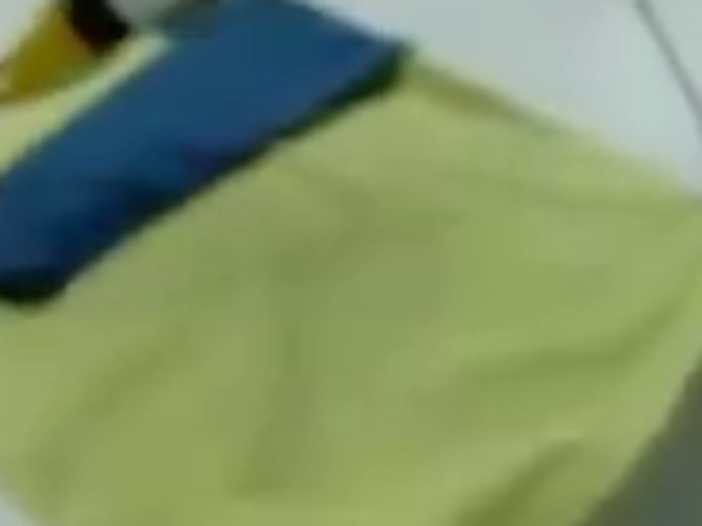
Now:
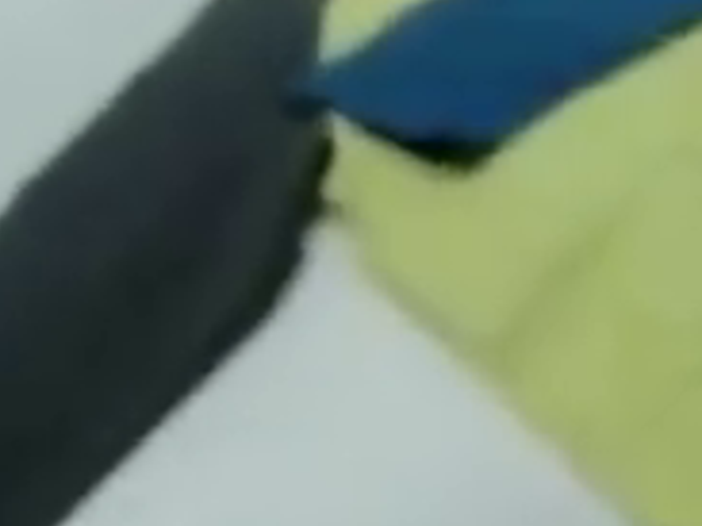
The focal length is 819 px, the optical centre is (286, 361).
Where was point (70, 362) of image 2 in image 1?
out of view
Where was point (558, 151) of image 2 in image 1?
[127, 278]
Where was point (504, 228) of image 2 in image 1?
[57, 360]
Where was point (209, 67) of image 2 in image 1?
out of view
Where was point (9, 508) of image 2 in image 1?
out of view
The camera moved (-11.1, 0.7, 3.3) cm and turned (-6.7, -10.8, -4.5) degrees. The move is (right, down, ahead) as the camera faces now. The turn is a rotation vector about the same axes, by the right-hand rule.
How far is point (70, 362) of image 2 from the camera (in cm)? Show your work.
In image 1: out of view, so can't triangulate
Estimated depth ≈ 27.8 cm
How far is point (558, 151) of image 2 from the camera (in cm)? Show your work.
In image 1: (127, 278)
Lens distortion: too large to triangulate
Estimated depth ≈ 31.8 cm
